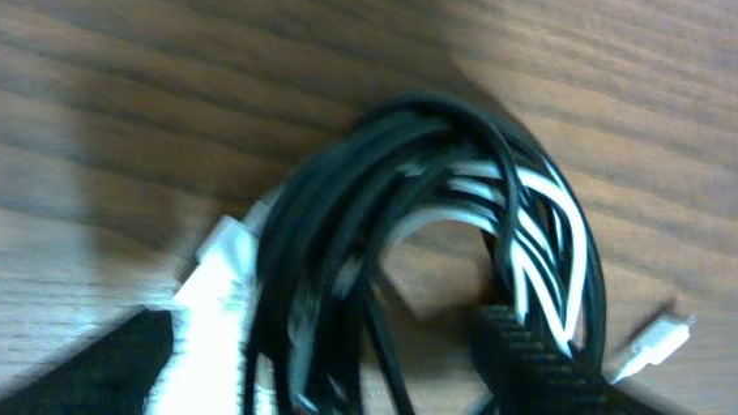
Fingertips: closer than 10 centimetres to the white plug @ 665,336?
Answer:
No.
